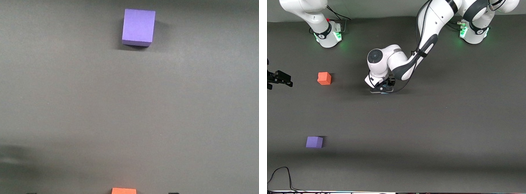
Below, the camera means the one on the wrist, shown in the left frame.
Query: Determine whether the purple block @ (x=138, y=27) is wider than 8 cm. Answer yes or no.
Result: no
